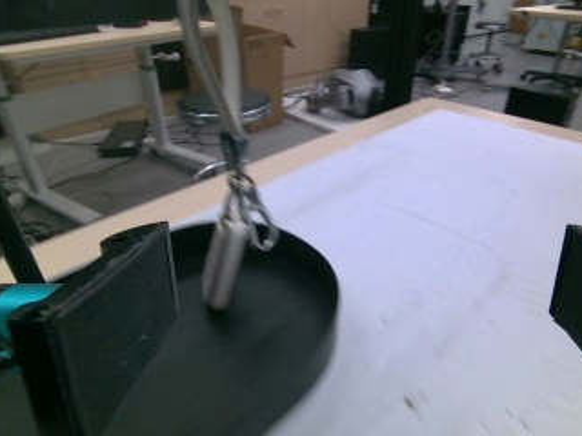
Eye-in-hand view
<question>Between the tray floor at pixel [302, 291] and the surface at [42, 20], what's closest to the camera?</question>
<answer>the surface at [42, 20]</answer>
